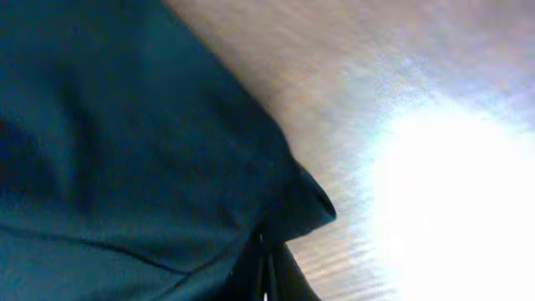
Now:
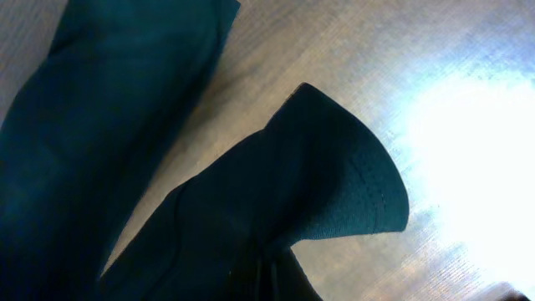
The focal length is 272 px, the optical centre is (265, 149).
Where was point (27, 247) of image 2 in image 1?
out of view
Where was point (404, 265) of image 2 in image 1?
out of view
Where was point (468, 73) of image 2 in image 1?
out of view
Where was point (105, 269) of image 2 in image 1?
out of view
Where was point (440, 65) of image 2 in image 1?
out of view
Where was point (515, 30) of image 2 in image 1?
out of view
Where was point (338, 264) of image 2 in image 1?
out of view
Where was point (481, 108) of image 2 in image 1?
out of view
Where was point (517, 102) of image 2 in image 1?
out of view
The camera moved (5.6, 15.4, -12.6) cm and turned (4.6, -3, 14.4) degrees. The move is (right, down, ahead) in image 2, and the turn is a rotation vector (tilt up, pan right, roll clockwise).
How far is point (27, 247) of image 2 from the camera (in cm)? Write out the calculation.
Same point in image 1: out of view, so can't triangulate
Depth by eye ≈ 28.1 cm
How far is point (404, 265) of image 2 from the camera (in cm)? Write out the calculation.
Same point in image 1: out of view, so can't triangulate
Depth by eye ≈ 25.5 cm
